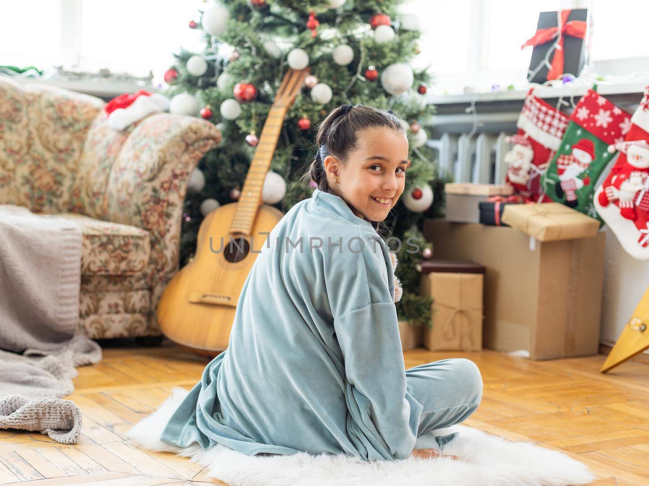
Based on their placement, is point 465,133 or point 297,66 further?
point 465,133

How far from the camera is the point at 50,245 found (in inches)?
87.2

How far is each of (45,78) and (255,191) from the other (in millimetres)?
1307

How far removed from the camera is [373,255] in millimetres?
1243

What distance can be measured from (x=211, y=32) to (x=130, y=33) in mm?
1076

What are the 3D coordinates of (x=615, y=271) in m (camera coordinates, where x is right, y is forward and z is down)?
(1.02, 2.62, 0.10)

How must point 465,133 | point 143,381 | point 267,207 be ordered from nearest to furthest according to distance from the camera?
point 143,381
point 267,207
point 465,133

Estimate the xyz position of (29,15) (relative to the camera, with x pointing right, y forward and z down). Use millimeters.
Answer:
(-1337, 3374, -1035)

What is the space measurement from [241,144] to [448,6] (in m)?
1.37

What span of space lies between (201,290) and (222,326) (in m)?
0.15

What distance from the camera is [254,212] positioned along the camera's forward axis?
239 cm

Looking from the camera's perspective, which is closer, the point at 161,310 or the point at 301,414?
the point at 301,414

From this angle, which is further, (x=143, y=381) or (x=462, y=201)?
(x=462, y=201)

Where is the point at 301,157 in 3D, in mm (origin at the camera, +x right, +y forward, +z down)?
(-83, 2731, -312)

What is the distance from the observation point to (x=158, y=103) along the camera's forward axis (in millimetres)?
2817

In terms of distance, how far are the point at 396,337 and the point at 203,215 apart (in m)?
1.70

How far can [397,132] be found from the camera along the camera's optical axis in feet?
4.45

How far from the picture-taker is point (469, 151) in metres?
3.09

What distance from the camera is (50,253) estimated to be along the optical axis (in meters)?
2.21

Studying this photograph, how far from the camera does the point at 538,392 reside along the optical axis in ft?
6.70

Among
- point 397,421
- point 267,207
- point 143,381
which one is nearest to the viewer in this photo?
point 397,421

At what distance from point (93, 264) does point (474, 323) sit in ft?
4.18

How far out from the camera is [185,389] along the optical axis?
6.37 ft
